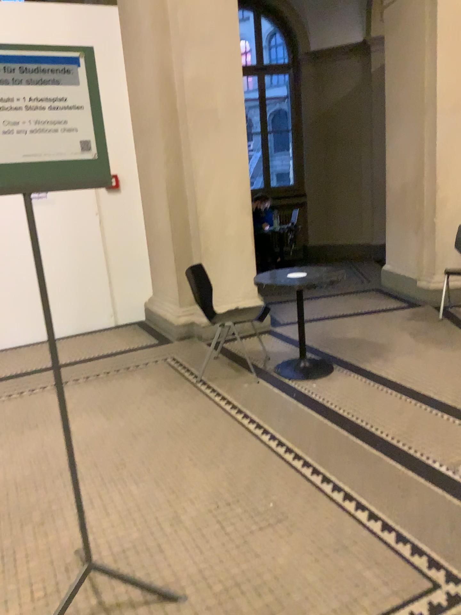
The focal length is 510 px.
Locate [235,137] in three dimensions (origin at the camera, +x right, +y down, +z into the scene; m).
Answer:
(0.05, -1.45, 4.53)

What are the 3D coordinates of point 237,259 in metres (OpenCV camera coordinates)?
(0.08, -0.38, 4.75)

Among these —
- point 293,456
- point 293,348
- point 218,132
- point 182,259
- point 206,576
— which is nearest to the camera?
point 206,576

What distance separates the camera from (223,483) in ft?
7.93

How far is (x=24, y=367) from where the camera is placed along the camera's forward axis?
4.39 m

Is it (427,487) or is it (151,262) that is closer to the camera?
(427,487)

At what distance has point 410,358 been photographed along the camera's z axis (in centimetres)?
376

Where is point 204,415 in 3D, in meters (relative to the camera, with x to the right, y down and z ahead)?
(-0.16, 0.70, 3.12)

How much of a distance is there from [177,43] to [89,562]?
390cm

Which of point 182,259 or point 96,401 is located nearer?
point 96,401

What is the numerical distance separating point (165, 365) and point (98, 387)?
1.88 ft

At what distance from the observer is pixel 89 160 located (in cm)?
154

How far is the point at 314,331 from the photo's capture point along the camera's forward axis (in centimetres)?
453

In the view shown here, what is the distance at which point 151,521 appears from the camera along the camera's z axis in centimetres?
217

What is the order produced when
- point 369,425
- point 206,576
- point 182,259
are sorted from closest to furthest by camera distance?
1. point 206,576
2. point 369,425
3. point 182,259

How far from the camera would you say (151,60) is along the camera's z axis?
4.25 meters

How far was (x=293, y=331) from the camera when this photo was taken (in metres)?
4.58

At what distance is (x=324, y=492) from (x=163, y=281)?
3048 millimetres

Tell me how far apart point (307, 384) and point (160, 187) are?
7.47 ft

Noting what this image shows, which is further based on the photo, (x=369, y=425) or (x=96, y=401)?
(x=96, y=401)

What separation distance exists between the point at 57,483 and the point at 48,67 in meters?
1.95

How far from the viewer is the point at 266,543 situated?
1991 millimetres

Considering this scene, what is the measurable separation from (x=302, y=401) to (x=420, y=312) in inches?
84.5
